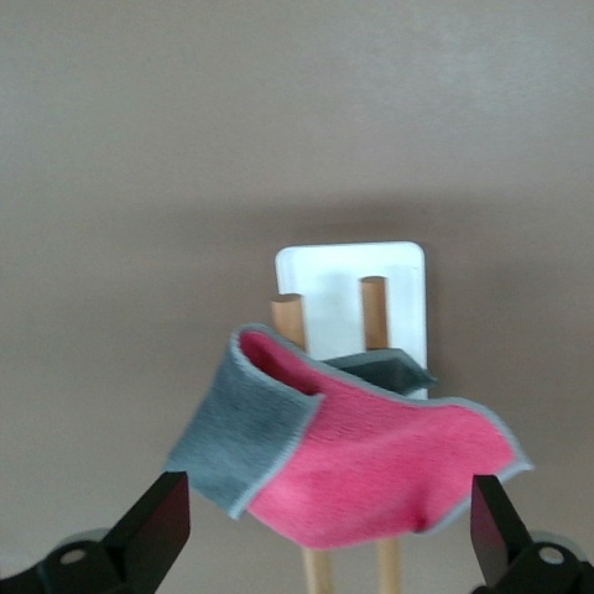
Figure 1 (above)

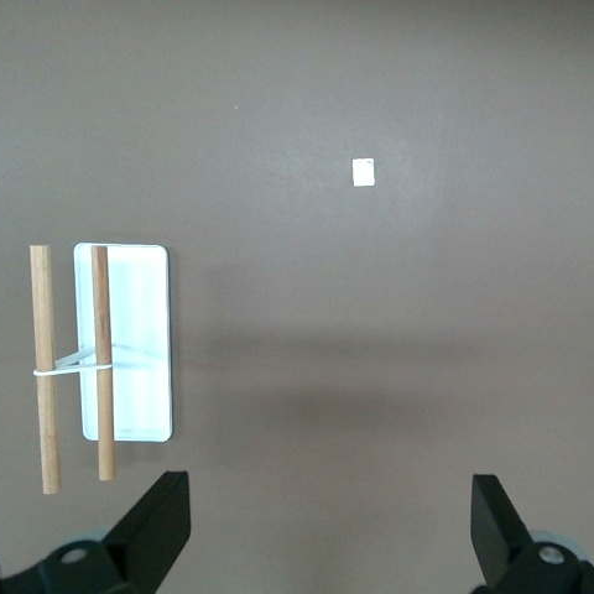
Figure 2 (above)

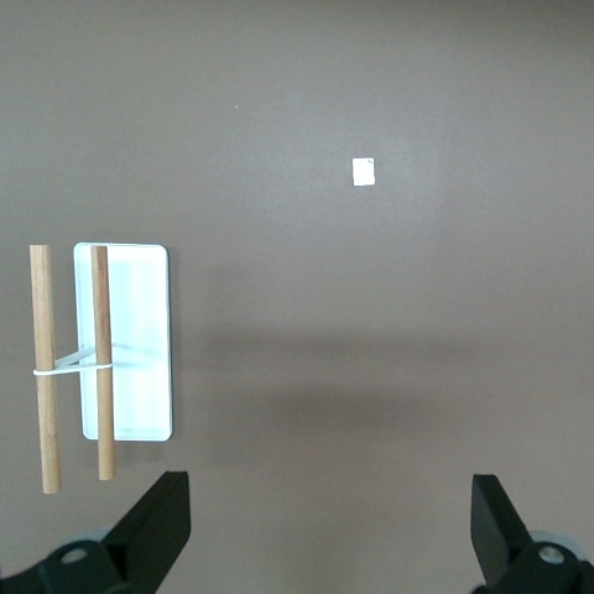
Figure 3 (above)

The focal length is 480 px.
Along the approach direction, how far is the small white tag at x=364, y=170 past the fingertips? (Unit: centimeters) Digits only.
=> 40.9
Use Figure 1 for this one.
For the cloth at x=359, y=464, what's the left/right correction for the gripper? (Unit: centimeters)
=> 0.8 right
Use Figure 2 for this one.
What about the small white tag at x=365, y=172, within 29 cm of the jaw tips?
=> Nope
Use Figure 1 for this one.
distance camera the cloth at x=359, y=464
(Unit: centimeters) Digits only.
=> 24.8
